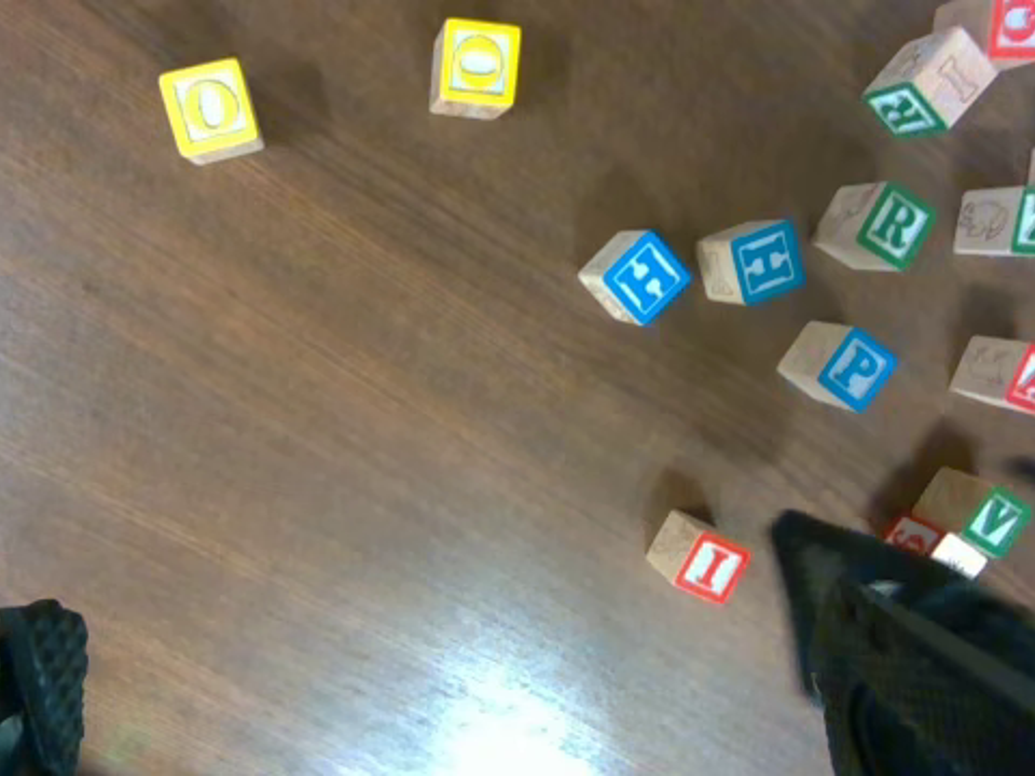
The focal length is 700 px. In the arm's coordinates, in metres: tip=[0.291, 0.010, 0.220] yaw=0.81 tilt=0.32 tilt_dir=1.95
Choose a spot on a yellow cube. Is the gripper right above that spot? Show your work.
Yellow cube: at (208, 104)
Where the gripper would land: (356, 378)
Offset right in the image ≈ -0.057 m
Offset up in the image ≈ 0.109 m
Image right, in the arm's axes = (cos(yaw), sin(yaw)) = (cos(0.81), sin(0.81)) = (0.689, 0.724)
Image up, in the arm's axes = (-sin(yaw), cos(yaw)) = (-0.724, 0.689)
Move = offset right * image right + offset up * image up = -0.057 * (0.689, 0.724) + 0.109 * (-0.724, 0.689) = (-0.118, 0.034) m
New position = tip + move = (0.291, 0.010) + (-0.118, 0.034) = (0.173, 0.044) m
Distance to move = sqrt((-0.118)^2 + 0.034^2) = 0.123 m
Lined up (within 0.02 m)? 0.123 >= 0.02, so no
